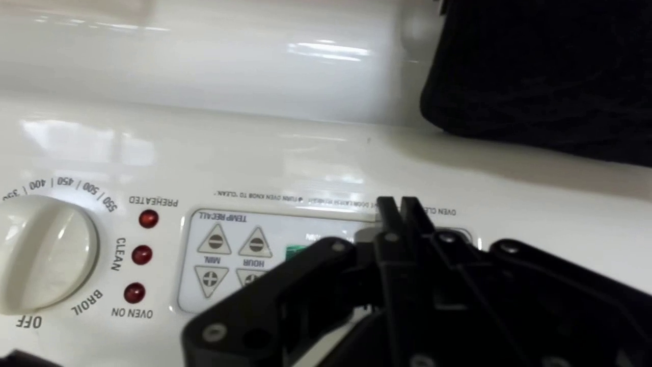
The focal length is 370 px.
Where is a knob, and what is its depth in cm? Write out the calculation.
Pixel: (48, 232)
Edges: (49, 197), (49, 305)
Size in pixels = 305 - 197 = 108 px
Actual size ~ 4.8 cm
Distance = focal length * actual size / size in pixels = 370 * 4.8 / 108 = 16.4 cm
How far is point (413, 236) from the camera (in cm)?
13.8
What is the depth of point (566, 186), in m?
0.205
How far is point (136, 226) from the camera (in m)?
0.183
